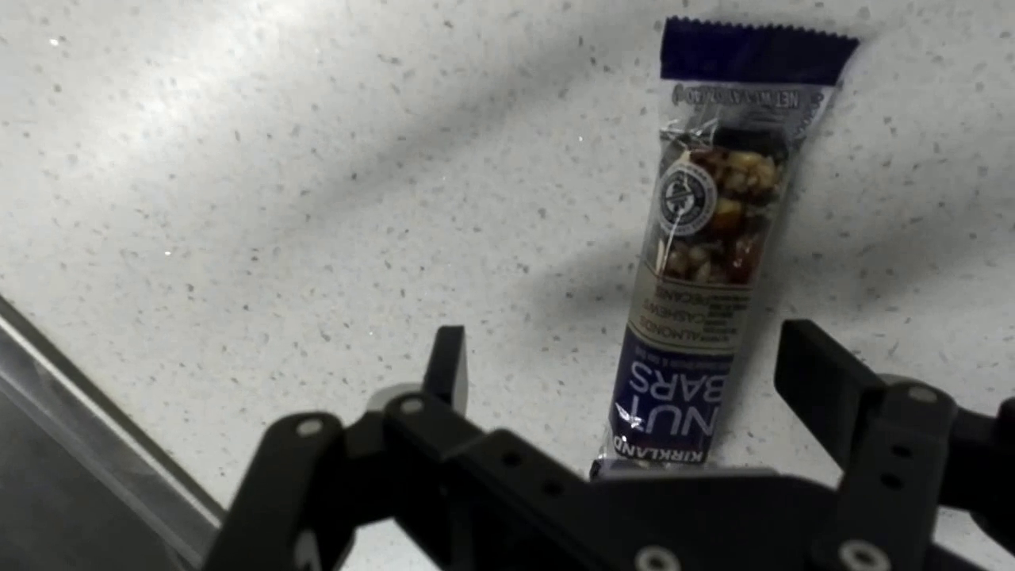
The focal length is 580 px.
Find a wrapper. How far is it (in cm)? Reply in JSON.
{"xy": [748, 76], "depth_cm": 14.7}
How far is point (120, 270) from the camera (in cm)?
21.5
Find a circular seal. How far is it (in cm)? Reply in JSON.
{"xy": [688, 193], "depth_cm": 15.4}
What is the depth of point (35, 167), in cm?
20.1
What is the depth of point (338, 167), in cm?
18.5
